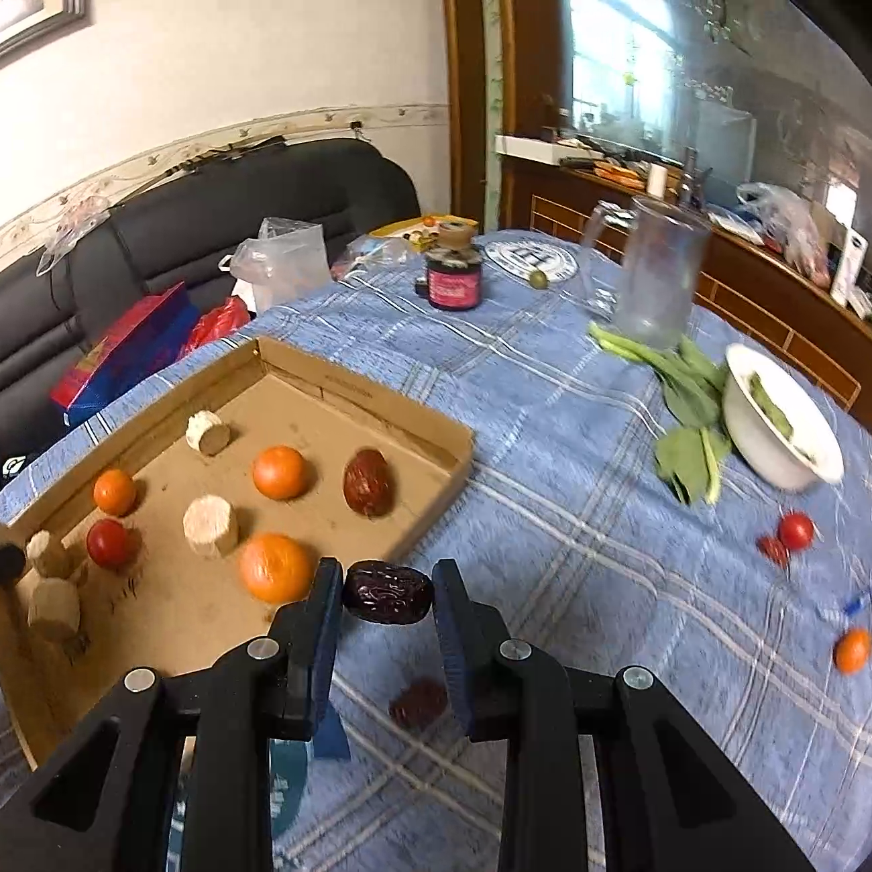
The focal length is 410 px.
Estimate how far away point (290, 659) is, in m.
0.077
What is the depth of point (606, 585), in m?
0.197
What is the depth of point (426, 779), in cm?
14.2
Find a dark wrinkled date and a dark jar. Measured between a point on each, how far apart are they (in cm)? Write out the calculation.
Dark wrinkled date: pixel (388, 594), depth ≈ 11.3 cm
Dark jar: pixel (453, 279), depth ≈ 36.8 cm
Gap across the image ≈ 22.6 cm
Depth gap = 36.8 − 11.3 = 25.5 cm
Straight-line distance = √(gap across the image² + depth gap²) = √(22.6² + 25.5²) = 34.1 cm
